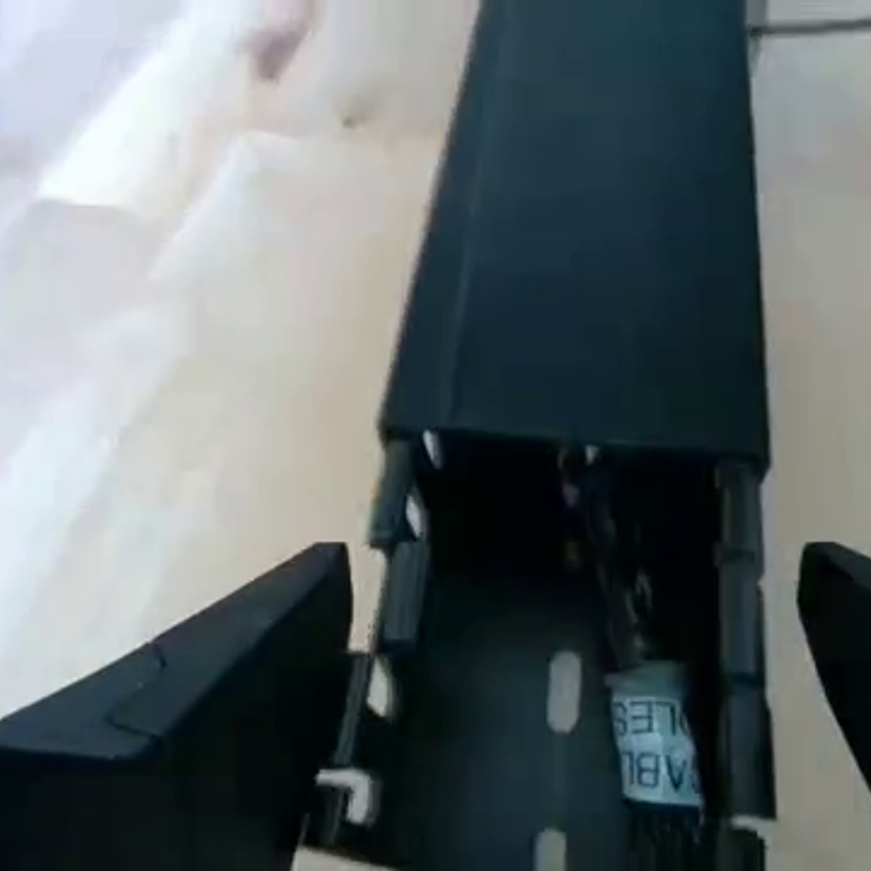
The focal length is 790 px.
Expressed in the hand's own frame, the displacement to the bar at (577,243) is zero centimetres to the left, four centimetres up and two centimetres forward.
